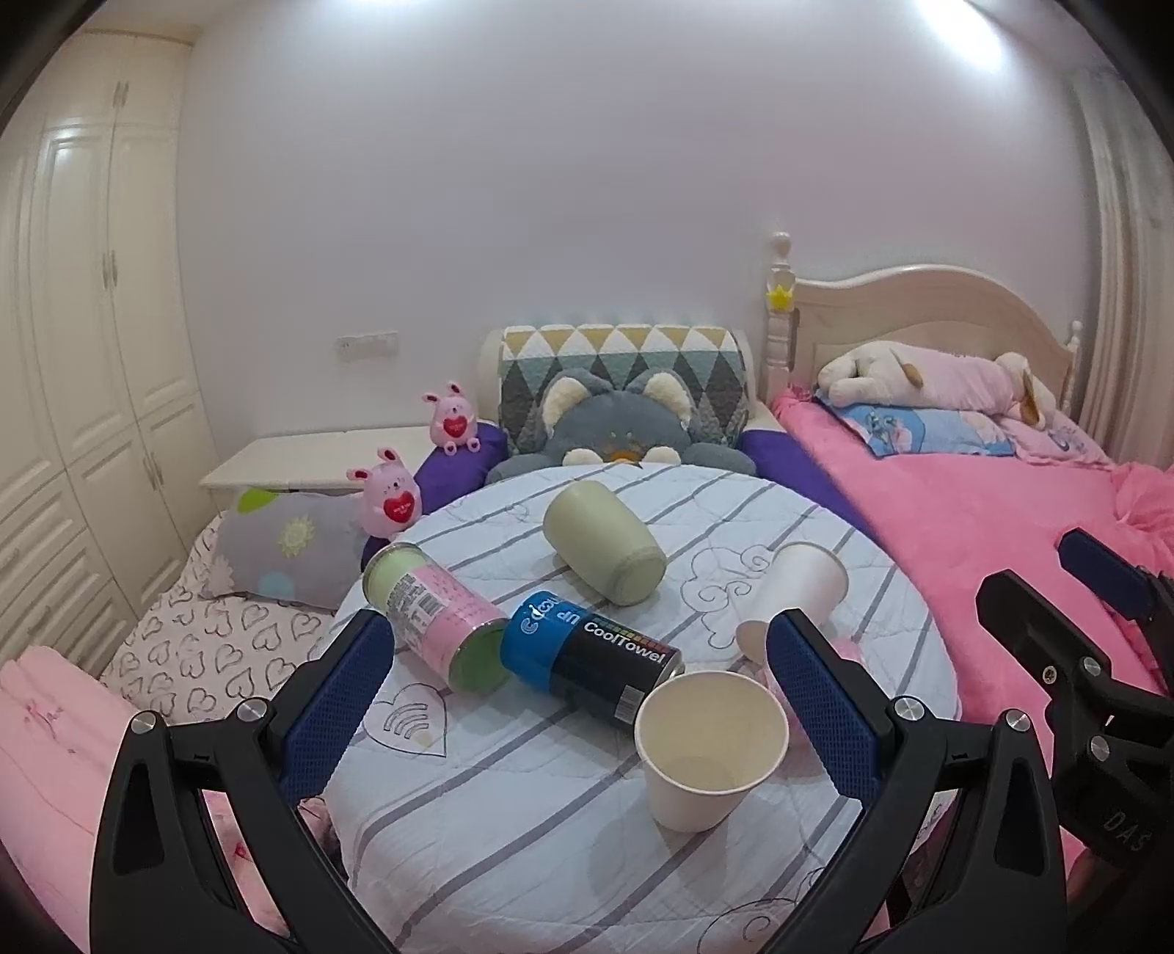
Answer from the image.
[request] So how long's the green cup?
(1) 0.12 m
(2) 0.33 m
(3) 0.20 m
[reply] (1)
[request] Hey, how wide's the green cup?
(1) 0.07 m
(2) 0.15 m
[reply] (1)
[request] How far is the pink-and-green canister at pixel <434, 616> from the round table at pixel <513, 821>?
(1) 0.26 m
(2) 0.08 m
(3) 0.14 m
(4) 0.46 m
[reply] (3)
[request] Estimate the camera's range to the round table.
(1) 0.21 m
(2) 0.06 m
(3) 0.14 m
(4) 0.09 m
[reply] (1)
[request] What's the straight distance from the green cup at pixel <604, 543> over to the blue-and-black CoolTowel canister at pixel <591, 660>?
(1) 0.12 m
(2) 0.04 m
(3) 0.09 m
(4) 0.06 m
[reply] (1)
